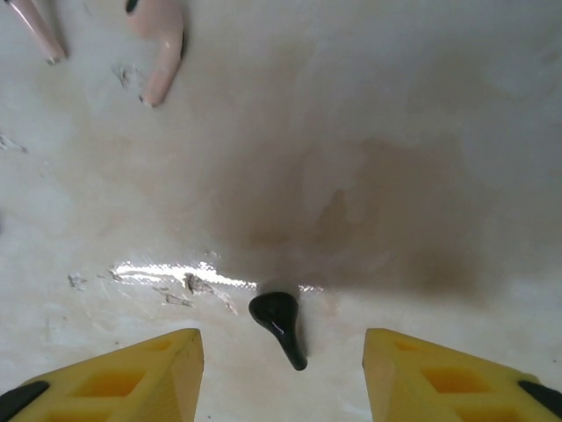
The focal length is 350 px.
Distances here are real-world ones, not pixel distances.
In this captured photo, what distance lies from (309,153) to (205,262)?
0.052 metres

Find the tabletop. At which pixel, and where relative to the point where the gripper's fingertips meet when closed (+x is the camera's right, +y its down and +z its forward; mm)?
[395, 132], offset (33, -60, 9)

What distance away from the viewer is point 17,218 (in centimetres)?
12.4

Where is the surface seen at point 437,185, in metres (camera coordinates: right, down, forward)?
(0.048, -0.009, 0.105)

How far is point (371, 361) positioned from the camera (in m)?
0.086

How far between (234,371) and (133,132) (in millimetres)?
94

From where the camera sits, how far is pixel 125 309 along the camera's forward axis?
0.425ft

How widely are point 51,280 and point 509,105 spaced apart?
0.165 m

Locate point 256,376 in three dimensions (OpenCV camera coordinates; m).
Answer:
(-0.009, 0.062, 0.131)

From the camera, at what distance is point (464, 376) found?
7.0cm

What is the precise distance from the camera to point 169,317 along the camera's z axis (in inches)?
5.05

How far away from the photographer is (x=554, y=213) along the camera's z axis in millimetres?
103

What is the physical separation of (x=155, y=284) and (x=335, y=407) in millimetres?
82

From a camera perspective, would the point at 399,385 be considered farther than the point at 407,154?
No

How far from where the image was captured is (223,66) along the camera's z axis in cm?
10.3

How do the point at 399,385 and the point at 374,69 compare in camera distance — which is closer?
the point at 399,385

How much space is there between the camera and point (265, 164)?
10.9cm

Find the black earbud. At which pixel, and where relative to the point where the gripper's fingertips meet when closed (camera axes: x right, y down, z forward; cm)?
(278,323), offset (-0.1, 0.0, 1.9)
